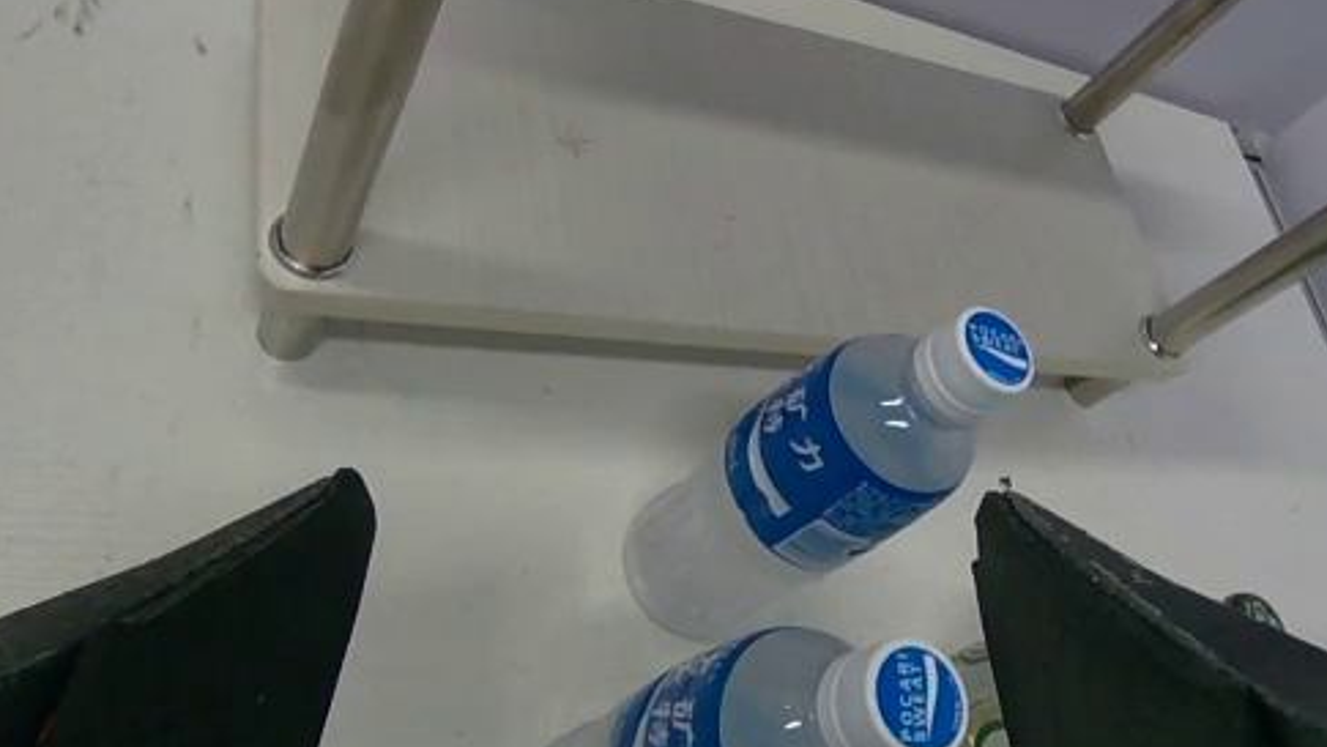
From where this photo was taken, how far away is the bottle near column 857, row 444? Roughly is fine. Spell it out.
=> thirty-four centimetres
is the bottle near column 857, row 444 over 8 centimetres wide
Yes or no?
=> no
